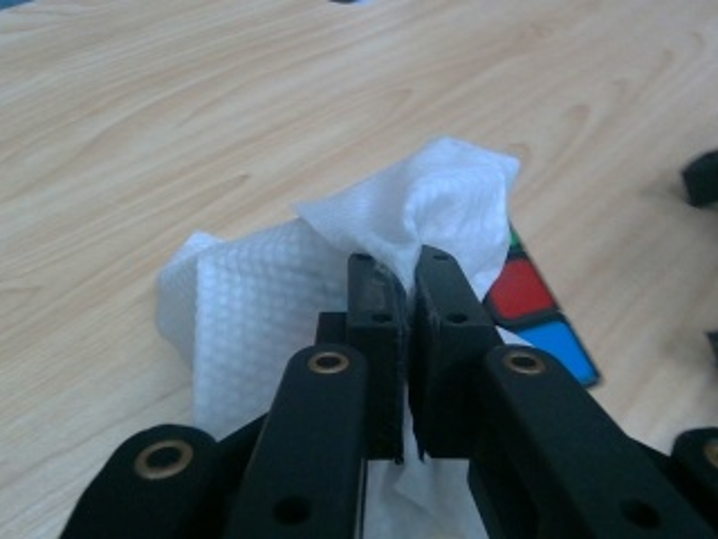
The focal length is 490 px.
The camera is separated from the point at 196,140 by 22.1cm.
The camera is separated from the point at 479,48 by 27.3cm.
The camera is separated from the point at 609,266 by 19.7cm.
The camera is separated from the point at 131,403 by 15.5cm.
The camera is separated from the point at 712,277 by 19.8cm.
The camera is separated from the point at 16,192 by 19.8cm.
